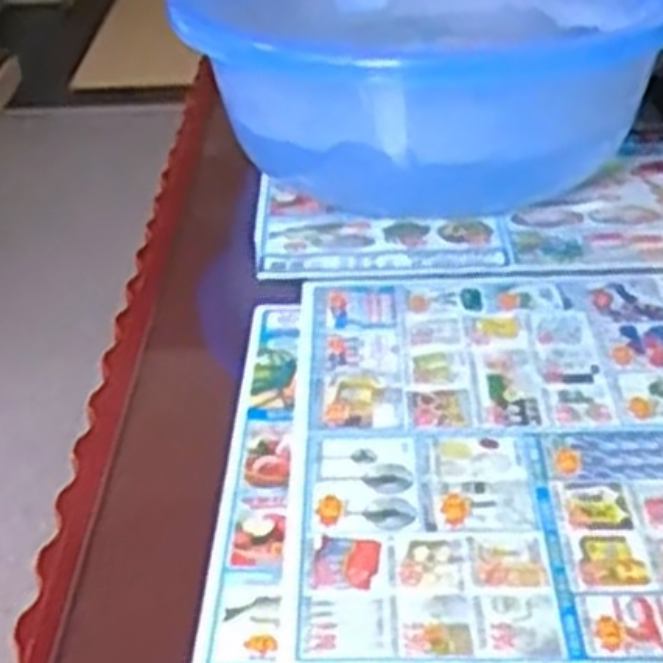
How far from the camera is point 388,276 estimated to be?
27.83 inches

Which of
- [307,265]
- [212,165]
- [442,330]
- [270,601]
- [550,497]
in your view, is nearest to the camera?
[270,601]

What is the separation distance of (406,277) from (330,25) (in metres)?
0.338

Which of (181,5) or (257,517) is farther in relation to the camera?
(181,5)

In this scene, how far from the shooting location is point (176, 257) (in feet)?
2.449

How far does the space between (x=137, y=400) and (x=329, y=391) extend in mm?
92

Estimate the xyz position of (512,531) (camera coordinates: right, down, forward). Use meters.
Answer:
(0.073, 0.081, 0.505)

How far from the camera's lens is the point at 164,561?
49.2 cm

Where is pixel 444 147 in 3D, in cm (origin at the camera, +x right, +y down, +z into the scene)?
(6.6, -10.9, 74.7)

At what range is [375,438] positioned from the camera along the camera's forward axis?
0.566m

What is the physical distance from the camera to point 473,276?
0.701 m

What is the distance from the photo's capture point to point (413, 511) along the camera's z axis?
51.8 cm

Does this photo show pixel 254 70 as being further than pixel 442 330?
Yes

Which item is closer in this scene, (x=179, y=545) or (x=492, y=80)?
(x=179, y=545)

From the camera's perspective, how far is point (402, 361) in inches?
24.58

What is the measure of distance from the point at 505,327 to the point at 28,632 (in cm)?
29.9

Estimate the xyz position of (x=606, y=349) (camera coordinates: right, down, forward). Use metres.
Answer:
(0.137, 0.009, 0.627)

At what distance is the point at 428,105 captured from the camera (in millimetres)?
745

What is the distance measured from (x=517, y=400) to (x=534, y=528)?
9.7 centimetres

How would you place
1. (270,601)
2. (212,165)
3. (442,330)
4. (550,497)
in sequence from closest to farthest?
(270,601) < (550,497) < (442,330) < (212,165)

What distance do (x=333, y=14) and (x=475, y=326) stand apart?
400 millimetres

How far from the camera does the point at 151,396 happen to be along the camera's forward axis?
0.599 m

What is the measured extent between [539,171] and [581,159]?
0.113ft
